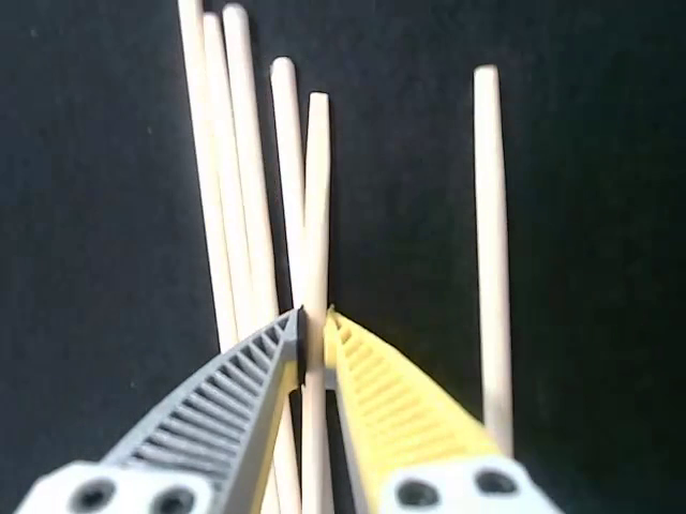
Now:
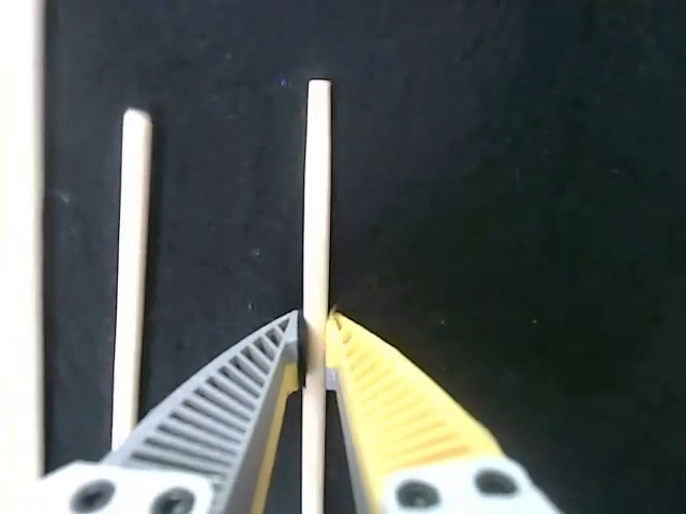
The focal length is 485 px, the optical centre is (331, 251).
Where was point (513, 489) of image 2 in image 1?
on the gripper
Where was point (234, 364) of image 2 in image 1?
on the gripper
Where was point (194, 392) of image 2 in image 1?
on the gripper
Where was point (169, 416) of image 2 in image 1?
on the gripper
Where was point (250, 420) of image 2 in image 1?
on the gripper
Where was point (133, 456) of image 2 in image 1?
on the gripper
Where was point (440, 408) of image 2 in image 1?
on the gripper
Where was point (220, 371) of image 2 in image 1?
on the gripper
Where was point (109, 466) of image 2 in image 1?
on the gripper
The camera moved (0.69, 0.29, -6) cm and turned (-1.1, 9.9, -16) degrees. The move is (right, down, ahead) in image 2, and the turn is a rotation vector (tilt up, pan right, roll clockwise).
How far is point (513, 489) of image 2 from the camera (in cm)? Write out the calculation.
Same point in image 1: it moves with the camera, so can't triangulate
Depth: about 7.4 cm
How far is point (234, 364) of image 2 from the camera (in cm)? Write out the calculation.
Same point in image 1: it moves with the camera, so can't triangulate
Depth: about 11.0 cm
